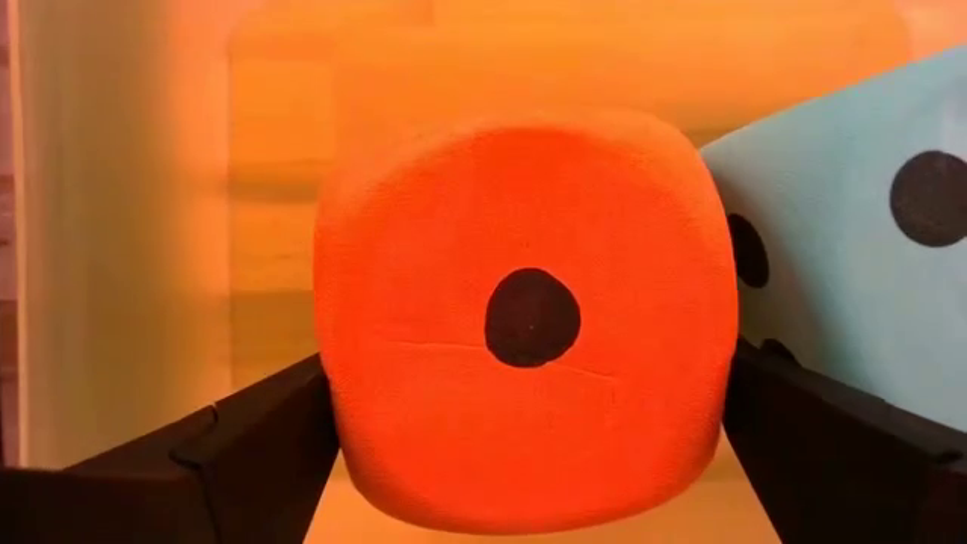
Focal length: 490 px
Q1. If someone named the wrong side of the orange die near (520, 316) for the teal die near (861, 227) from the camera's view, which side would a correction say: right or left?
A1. Right.

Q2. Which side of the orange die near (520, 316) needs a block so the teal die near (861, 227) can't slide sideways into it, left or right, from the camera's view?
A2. Right.

